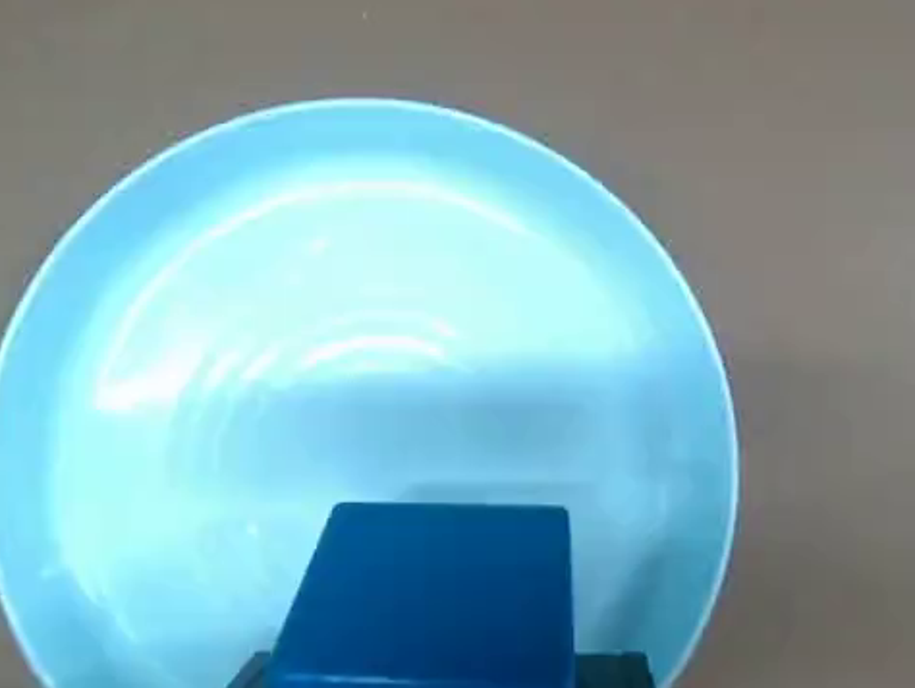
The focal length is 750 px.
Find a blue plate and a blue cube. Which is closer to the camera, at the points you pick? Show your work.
Blue plate: pixel (354, 346), depth: about 19.9 cm
Blue cube: pixel (429, 675), depth: about 11.0 cm
Depths: 11.0 < 19.9
Closer: blue cube
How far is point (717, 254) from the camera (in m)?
0.212
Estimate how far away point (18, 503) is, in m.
0.179
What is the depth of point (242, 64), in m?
0.192
